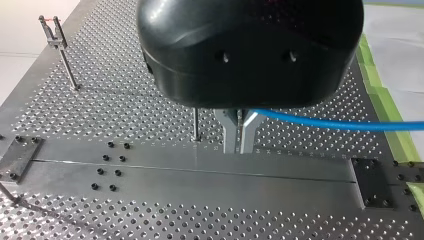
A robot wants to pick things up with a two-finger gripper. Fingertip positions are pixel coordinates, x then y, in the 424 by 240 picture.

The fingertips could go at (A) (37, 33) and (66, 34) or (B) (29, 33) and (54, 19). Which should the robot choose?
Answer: A

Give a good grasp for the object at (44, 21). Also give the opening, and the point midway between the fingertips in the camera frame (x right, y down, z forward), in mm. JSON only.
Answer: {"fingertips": [[33, 29], [73, 33]], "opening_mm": 81, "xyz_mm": [-306, -184, 575]}

